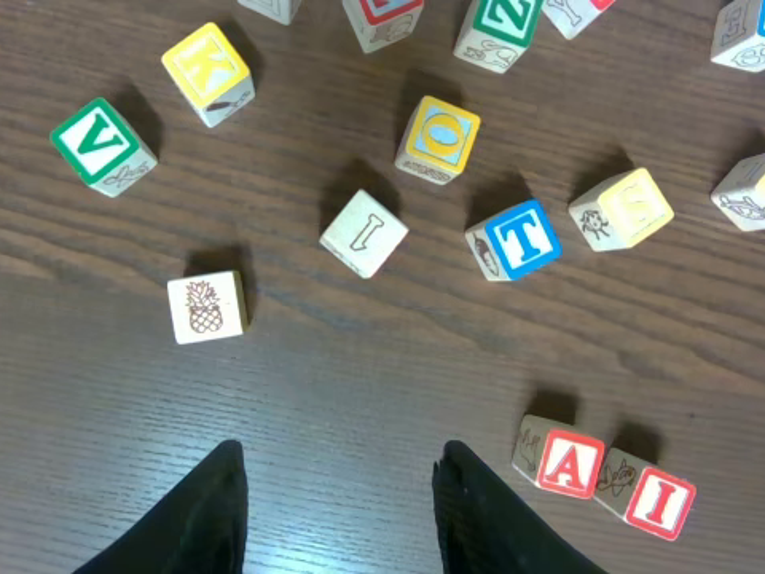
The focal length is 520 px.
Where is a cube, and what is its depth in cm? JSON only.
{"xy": [98, 142], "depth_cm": 23.2}
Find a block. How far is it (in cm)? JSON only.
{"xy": [203, 62], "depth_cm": 23.5}
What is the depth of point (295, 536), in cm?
27.0
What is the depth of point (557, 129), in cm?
28.0
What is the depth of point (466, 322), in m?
0.28
